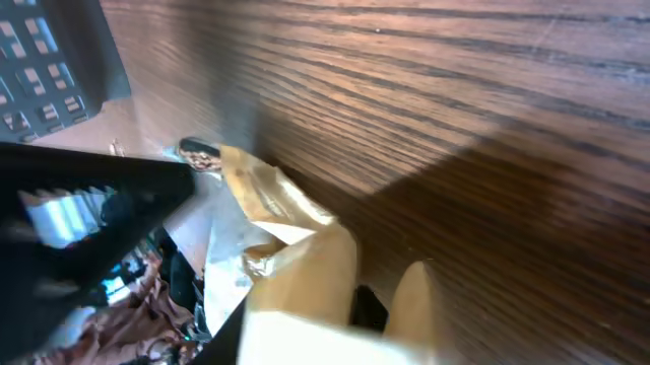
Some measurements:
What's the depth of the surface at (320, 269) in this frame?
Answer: 7.6 cm
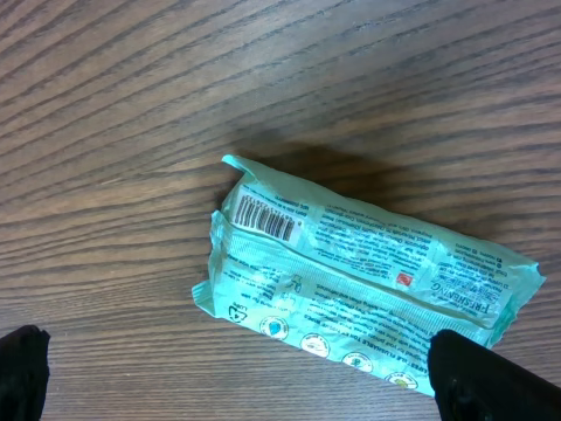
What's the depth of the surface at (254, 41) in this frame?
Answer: 15.2 cm
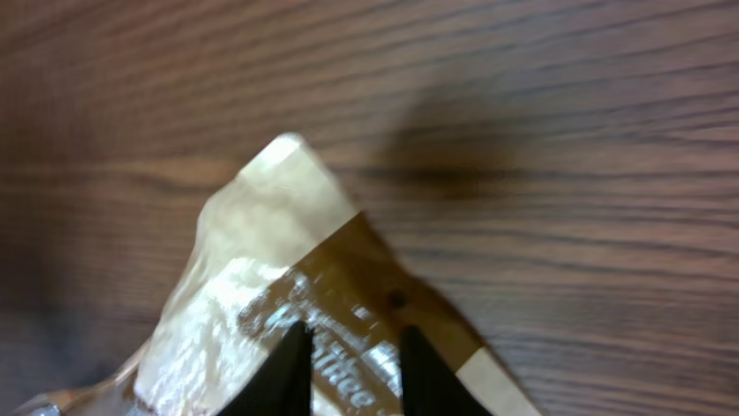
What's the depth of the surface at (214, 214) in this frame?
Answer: 15.8 cm
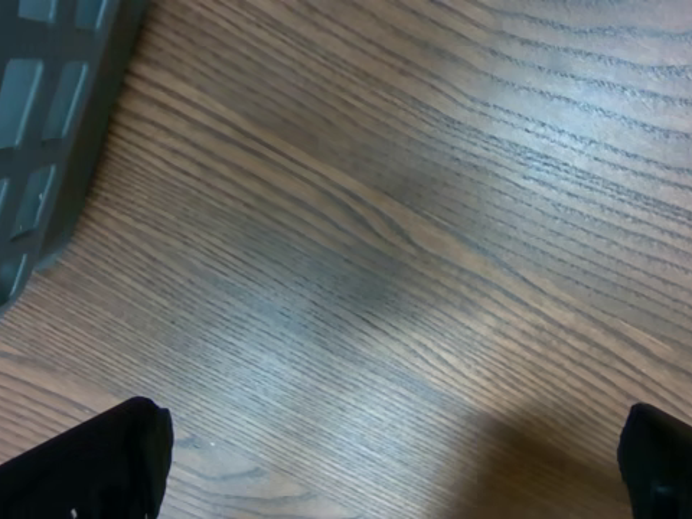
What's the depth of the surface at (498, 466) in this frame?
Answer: 23.2 cm
